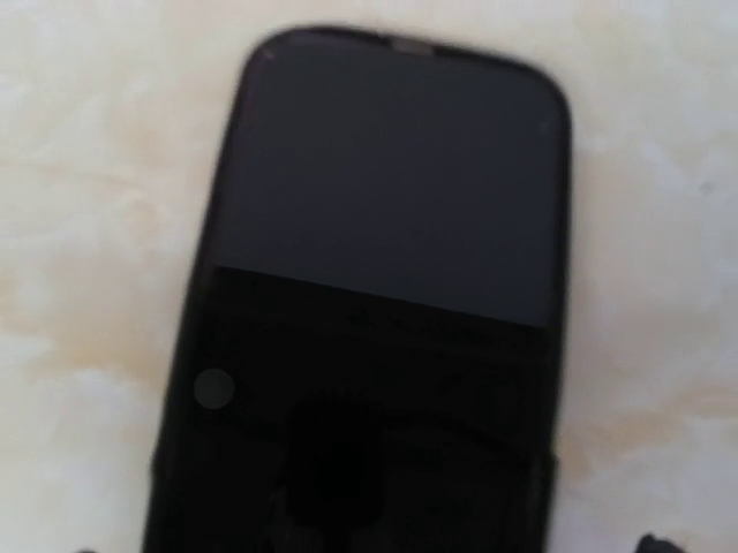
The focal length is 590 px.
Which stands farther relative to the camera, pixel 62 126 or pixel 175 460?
pixel 62 126

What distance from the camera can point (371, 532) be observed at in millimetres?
110

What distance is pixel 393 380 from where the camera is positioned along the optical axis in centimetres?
11.7

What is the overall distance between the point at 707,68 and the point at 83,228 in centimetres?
17.0

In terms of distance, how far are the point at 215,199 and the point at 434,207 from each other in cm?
4.7

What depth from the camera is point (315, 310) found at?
0.12 meters

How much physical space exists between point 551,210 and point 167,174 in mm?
87

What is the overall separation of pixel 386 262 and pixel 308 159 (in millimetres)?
28

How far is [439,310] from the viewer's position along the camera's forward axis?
12.1 centimetres

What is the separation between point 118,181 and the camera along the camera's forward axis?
0.429ft

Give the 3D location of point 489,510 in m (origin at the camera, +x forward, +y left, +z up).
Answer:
(0.114, -0.026, -0.048)

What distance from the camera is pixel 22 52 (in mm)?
139

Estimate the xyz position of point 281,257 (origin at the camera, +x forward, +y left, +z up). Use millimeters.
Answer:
(122, 17, 4)

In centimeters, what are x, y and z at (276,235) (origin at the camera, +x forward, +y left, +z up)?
(12.3, 1.8, 0.9)

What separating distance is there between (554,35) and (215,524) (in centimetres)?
14.4

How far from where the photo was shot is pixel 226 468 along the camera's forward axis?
0.11m

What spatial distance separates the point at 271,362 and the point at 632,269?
0.279 feet

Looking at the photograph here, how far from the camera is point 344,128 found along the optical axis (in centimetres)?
12.6

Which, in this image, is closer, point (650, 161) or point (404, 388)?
point (404, 388)

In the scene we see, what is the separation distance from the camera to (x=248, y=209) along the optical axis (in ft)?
0.41
